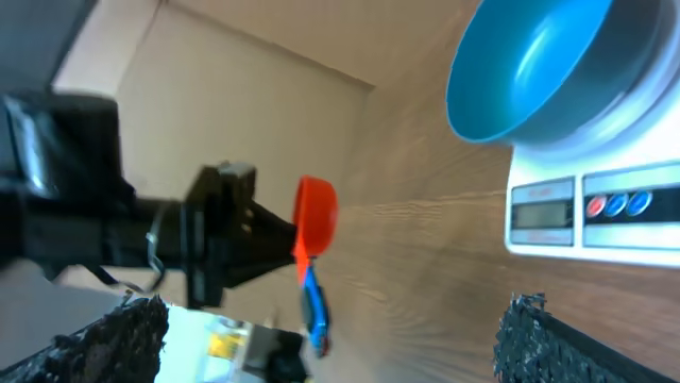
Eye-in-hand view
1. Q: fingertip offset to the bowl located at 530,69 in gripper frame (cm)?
Right by 18.1 cm / up by 4.0 cm / forward by 27.2 cm
